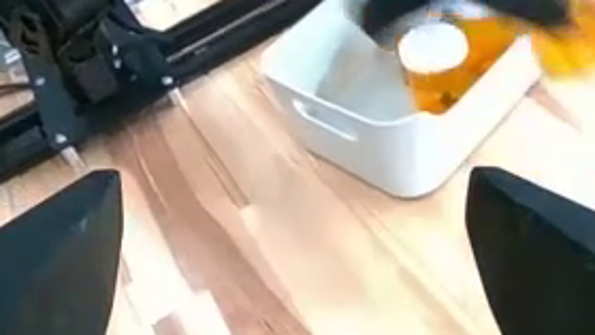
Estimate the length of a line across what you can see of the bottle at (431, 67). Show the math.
Real size ≈ 4.2 cm
Edges: (403, 75), (465, 58)
Size in pixels = √((465 - 403)² + (75 - 58)²) = 64 px
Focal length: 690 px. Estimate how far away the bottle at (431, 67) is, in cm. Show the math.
Distance from the camera = focal length × real size / size in pixels = 690 × 4.2 / 64 = 45.3 cm
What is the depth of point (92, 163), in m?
0.60
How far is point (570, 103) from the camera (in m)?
0.48
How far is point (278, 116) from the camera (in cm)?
57.2
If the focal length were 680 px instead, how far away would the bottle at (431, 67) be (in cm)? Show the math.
Distance from the camera = focal length × real size / size in pixels = 680 × 4.2 / 64 = 44.6 cm
